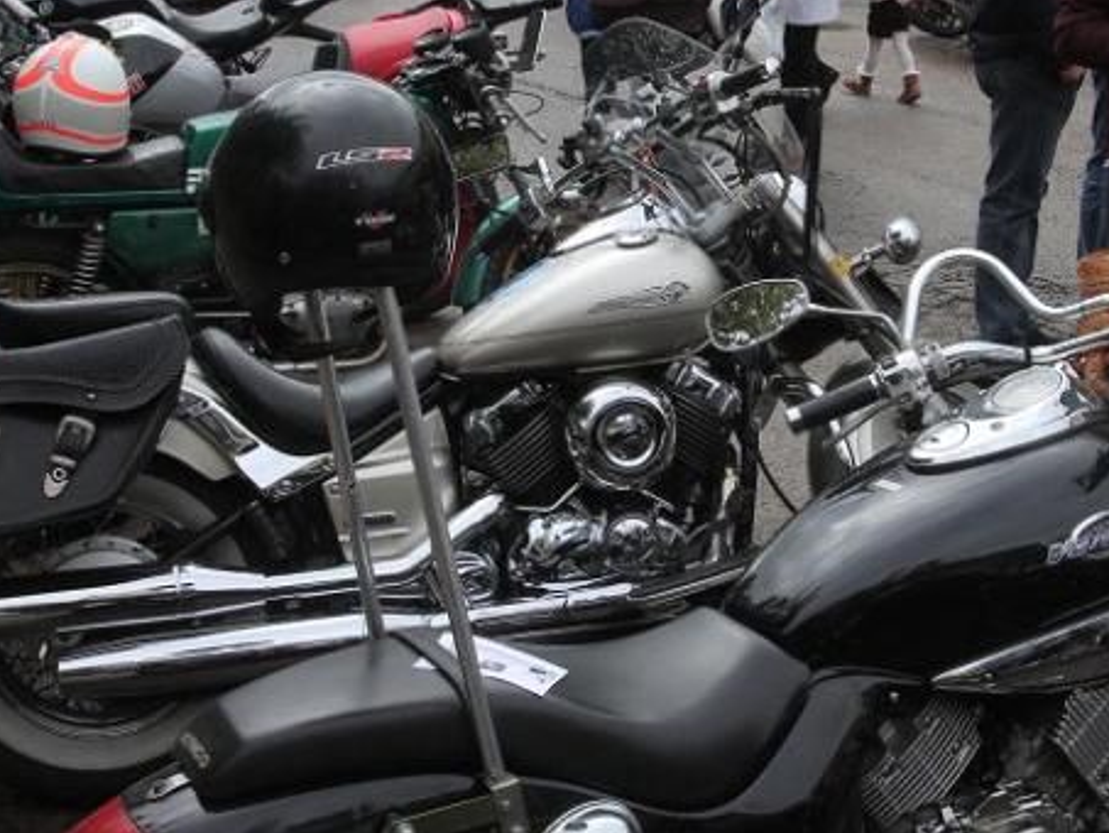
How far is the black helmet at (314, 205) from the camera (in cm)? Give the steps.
Edges: (201, 201), (458, 201)
Physical span ≈ 28.5 cm
Span in the image = 458 - 201 = 257 px
Focal length ≈ 1780 px
Distance = focal length · physical span / span in the image = 1780 · 28.5 / 257 = 197.4 cm
